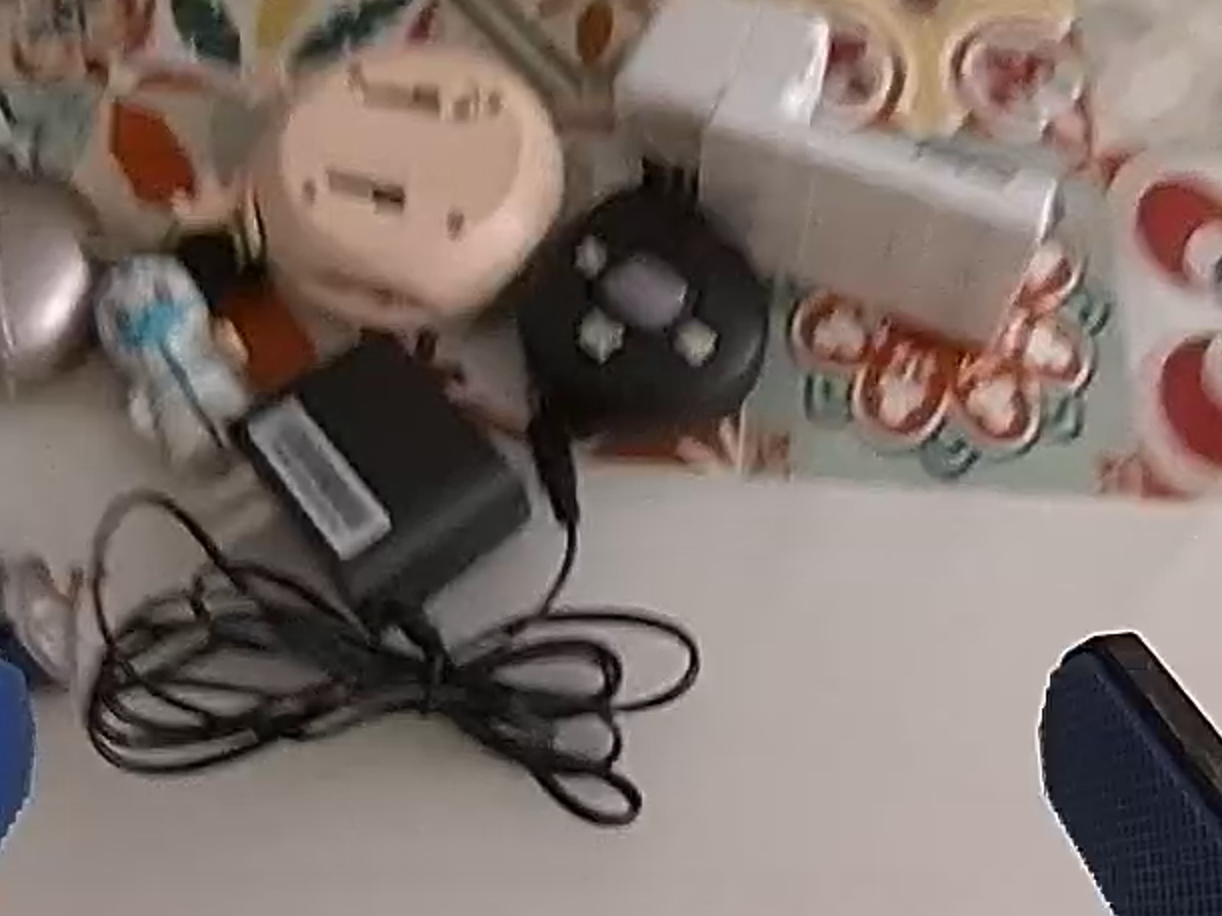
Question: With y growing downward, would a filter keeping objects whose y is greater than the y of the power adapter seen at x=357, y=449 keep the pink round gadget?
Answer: no

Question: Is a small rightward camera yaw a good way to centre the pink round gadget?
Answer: no

